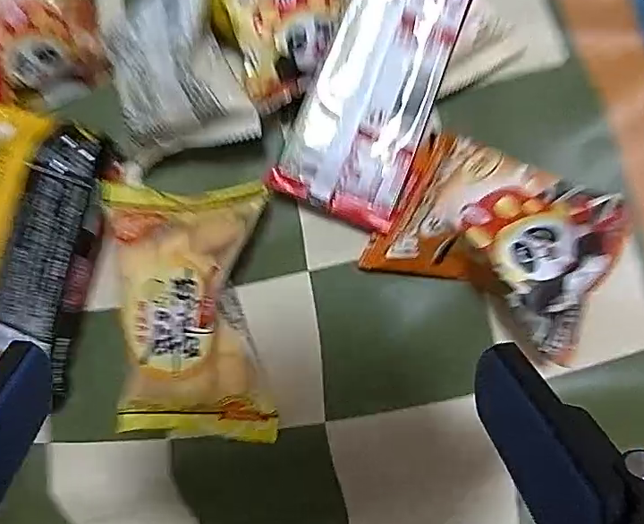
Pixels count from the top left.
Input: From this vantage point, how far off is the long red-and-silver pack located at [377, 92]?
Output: 23cm
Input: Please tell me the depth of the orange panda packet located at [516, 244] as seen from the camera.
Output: 20cm
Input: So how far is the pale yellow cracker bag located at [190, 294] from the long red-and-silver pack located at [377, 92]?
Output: 12cm
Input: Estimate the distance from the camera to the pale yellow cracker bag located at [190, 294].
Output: 23cm
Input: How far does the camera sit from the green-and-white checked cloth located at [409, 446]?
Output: 22cm
